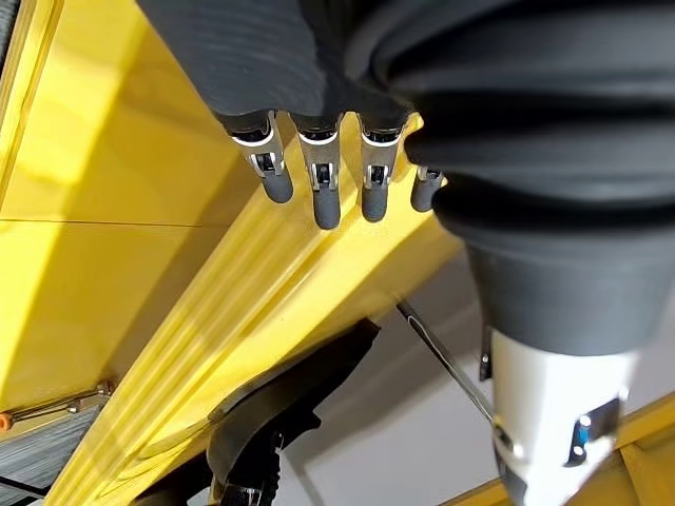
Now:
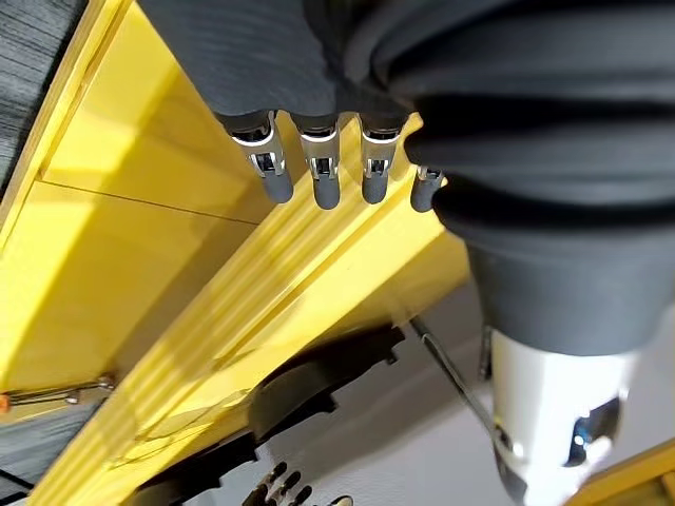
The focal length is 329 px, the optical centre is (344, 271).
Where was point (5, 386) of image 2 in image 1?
[4, 405]
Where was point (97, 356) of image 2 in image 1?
[90, 366]
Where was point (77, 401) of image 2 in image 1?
[77, 409]
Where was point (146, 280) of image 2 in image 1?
[125, 293]
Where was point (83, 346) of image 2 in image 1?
[74, 359]
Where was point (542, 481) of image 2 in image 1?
on the gripper
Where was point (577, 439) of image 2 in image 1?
on the gripper
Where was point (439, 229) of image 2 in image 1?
[381, 253]
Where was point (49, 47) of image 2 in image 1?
out of view
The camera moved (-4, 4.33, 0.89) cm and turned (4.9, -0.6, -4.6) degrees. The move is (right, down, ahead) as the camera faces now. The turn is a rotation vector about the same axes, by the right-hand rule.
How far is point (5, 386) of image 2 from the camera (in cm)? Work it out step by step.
In image 1: (4, 405)
Lens distortion: small
With the camera's turn undone = (4, 405) rotated by (-4.9, 0.6, 4.6) degrees = (-12, 408)
Parallax in y = 408 - 386 = 22 px
Pixels from centre = 408 - 271 = 137 px
Depth = (focal length × move down - pixels from centre × move ahead) / parallax = (329 × 4.33 - 137 × 0.89) / 22 = (1424.57 - 121.93) / 22 = 1302.64 / 22 = 59.2 cm
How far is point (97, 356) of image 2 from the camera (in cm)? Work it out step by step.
In image 1: (90, 366)
Lens distortion: small
With the camera's turn undone = (90, 366) rotated by (-4.9, 0.6, 4.6) degrees = (81, 375)
Parallax in y = 375 - 356 = 19 px
Pixels from centre = 375 - 271 = 104 px
Depth = (focal length × move down - pixels from centre × move ahead) / parallax = (329 × 4.33 - 104 × 0.89) / 19 = (1424.57 - 92.56) / 19 = 1332.01 / 19 = 70.1 cm
